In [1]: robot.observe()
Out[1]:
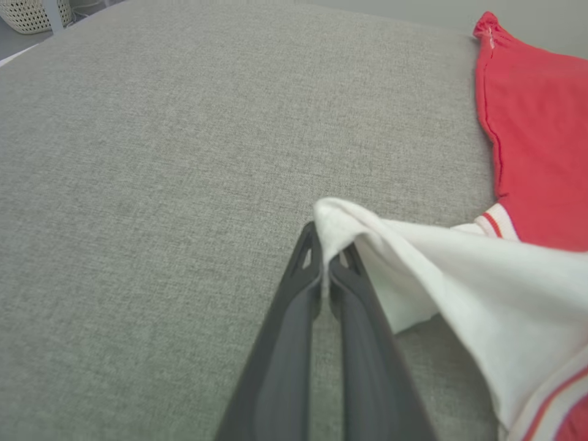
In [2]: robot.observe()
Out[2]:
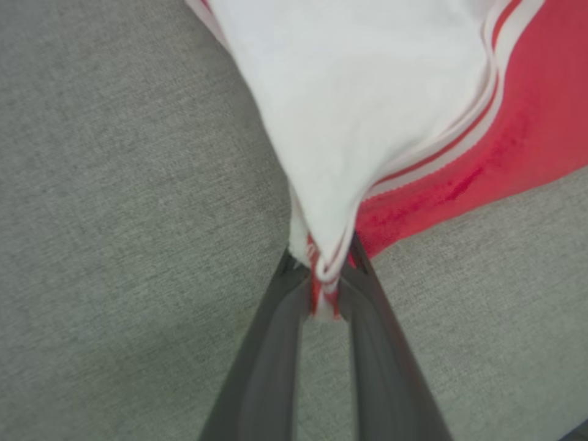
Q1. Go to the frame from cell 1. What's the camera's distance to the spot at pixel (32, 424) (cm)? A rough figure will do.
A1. About 11 centimetres.

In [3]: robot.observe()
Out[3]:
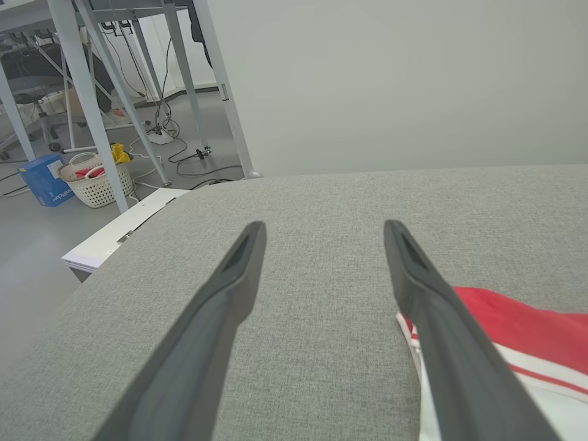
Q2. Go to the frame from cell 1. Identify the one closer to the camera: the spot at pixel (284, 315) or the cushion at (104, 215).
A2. The spot at pixel (284, 315) is closest.

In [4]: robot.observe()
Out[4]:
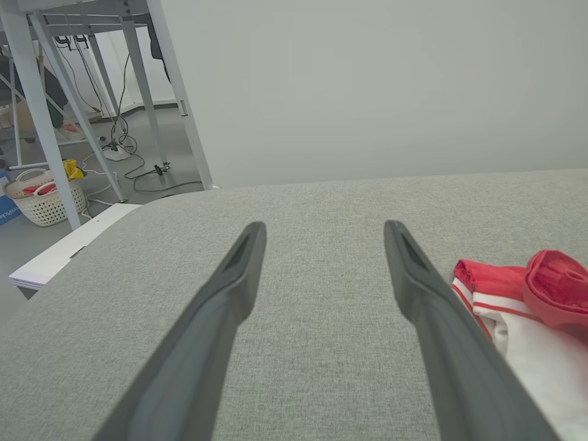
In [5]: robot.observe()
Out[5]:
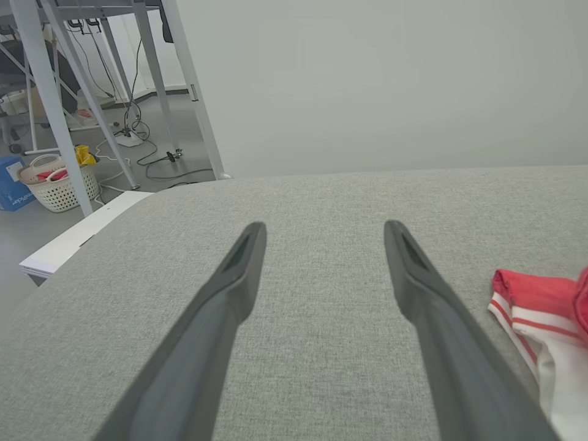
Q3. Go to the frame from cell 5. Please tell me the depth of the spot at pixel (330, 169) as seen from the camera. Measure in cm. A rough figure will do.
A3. 69 centimetres, roughly.

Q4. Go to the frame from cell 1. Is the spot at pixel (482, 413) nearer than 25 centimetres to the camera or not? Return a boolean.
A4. true

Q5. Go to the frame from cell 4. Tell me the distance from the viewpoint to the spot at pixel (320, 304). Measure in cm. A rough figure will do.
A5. Looks like 26 centimetres.

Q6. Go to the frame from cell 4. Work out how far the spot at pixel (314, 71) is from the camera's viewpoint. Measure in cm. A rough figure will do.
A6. It's roughly 59 centimetres from the lens.

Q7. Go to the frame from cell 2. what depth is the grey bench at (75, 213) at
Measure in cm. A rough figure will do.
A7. The grey bench at (75, 213) sits about 11 centimetres away.

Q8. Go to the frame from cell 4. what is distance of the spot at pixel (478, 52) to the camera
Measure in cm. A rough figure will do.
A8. It's roughly 51 centimetres from the lens.

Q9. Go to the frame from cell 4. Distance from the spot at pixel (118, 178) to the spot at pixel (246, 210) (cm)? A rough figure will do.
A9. About 153 centimetres apart.

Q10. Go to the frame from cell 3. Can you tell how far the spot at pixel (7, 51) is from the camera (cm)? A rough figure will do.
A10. Estimated at 189 centimetres.

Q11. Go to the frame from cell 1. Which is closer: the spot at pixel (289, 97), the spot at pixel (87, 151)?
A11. The spot at pixel (87, 151) is closest.

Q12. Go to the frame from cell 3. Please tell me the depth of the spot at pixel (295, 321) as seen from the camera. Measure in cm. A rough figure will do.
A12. Somewhere near 24 centimetres.

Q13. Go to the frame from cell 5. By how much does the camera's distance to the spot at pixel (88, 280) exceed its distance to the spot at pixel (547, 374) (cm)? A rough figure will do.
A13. About 15 centimetres further away.

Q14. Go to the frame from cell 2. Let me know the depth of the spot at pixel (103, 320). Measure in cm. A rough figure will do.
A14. I'd say 11 centimetres.

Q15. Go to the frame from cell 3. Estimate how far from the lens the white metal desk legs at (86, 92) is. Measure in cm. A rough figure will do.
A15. Looks like 90 centimetres.

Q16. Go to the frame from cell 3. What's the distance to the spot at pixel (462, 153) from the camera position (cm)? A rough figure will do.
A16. The spot at pixel (462, 153) sits about 58 centimetres away.

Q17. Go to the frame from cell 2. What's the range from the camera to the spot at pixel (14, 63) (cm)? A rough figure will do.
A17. Somewhere near 11 centimetres.

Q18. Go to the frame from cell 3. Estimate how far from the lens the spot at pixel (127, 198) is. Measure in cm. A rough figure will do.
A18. Depth: 135 centimetres.

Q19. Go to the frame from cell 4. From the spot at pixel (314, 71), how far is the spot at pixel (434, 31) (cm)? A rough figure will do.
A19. The distance is about 23 centimetres.

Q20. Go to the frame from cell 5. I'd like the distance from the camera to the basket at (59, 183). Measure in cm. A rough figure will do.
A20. Roughly 121 centimetres.

